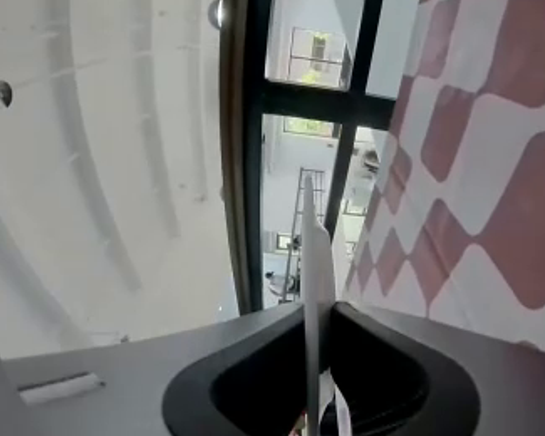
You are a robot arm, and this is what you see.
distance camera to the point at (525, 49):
88 millimeters
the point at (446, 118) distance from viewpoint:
196 millimeters
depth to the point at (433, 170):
222 millimeters
